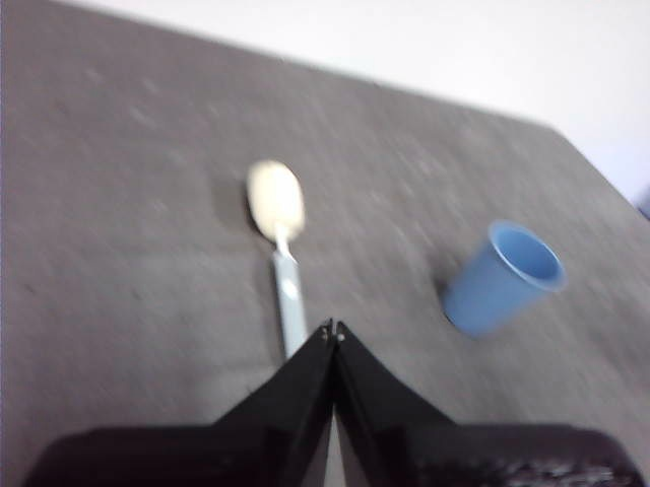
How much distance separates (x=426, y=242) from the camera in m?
0.592

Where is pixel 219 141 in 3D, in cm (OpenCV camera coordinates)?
(-13.6, -12.5, 56.0)

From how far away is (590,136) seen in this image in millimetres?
1174

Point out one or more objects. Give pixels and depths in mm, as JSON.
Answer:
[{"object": "brush", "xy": [281, 249], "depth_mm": 447}, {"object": "cup", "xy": [505, 279], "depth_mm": 436}]

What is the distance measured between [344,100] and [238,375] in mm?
549

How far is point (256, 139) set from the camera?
59.3cm

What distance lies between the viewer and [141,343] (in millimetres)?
348

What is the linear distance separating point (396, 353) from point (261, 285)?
145 millimetres

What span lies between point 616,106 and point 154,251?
115.5cm

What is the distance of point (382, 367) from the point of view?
100 millimetres

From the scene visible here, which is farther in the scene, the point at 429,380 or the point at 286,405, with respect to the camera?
the point at 429,380

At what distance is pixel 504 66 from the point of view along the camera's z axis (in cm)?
94.5

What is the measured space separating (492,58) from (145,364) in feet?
2.861

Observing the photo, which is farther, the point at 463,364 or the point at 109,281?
the point at 463,364

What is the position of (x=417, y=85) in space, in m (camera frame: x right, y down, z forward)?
(0.170, -0.317, 0.922)

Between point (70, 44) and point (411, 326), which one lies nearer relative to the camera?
point (411, 326)

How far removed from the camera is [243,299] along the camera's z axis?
1.355 ft

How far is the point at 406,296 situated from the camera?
19.90 inches
